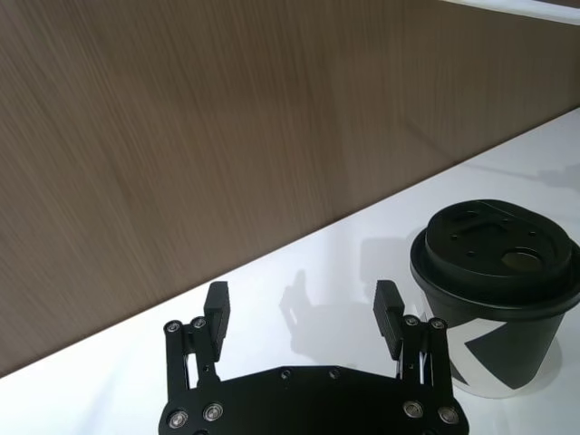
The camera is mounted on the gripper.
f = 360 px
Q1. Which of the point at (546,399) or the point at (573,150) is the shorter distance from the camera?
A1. The point at (546,399), by the look of it.

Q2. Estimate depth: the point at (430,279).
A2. I'd say 194 millimetres.

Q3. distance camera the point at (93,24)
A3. It's 272 millimetres away.

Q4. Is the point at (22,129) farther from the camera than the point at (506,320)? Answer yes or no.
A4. Yes

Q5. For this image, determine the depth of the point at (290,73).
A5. Looks like 359 millimetres.

